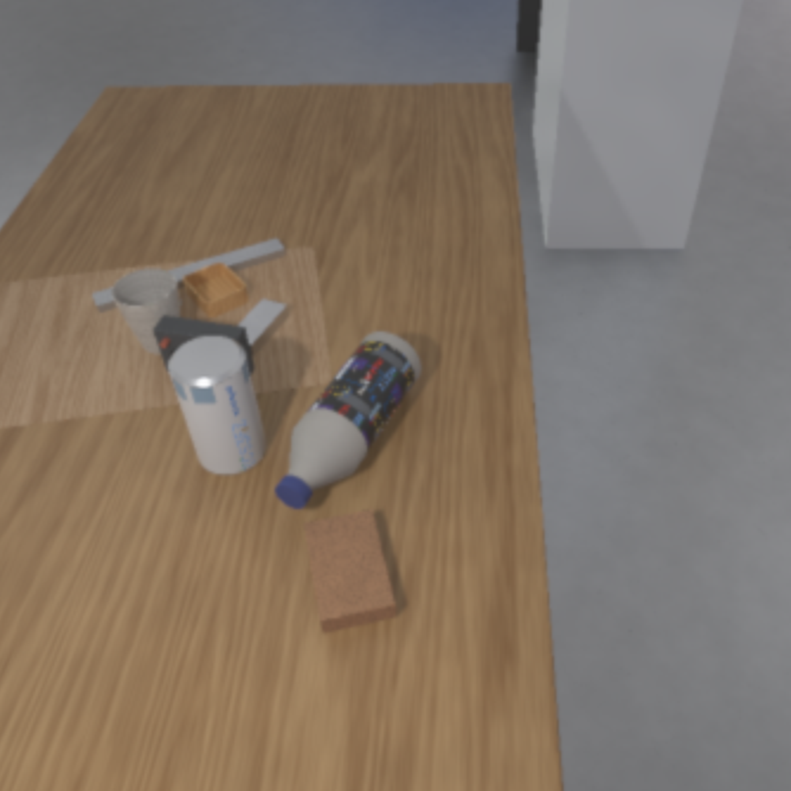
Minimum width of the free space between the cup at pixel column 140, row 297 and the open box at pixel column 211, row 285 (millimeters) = 35
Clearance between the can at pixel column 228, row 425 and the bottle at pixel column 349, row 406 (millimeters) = 34
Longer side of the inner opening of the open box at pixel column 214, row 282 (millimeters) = 64
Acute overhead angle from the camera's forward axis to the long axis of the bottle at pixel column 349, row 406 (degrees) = 29
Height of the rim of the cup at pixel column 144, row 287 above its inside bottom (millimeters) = 67
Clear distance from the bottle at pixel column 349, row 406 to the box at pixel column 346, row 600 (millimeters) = 13
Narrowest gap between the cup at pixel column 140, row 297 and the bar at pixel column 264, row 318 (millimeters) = 55
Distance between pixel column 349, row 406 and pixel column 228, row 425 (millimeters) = 109
